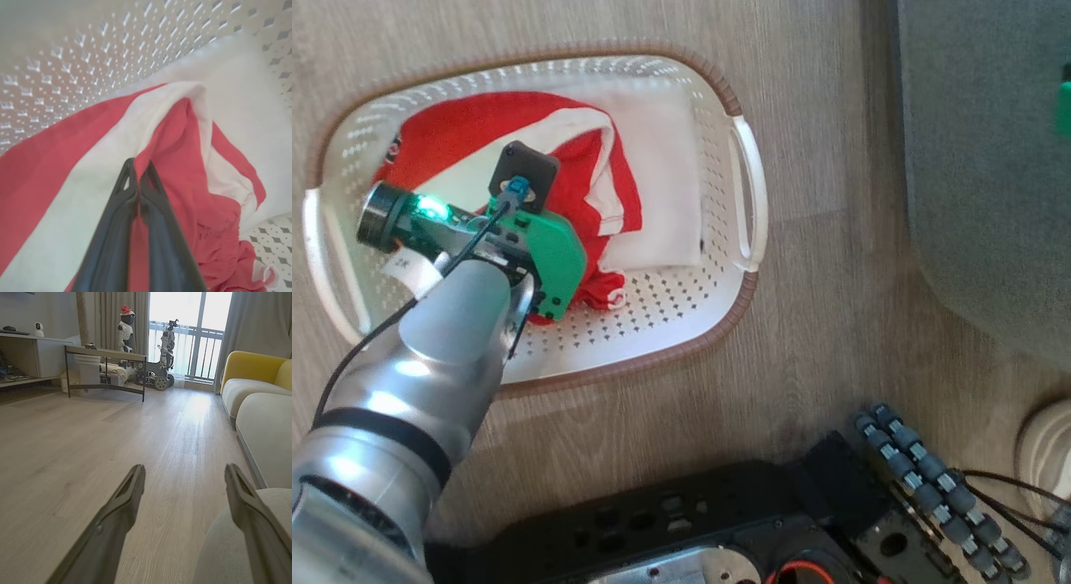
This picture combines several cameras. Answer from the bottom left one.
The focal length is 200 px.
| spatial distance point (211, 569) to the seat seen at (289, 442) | 53.0 cm. |
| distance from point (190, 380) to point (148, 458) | 292.8 cm. |
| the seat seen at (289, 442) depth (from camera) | 58.7 cm. |
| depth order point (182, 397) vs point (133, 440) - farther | Point (182, 397). |
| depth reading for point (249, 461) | 100.0 cm. |
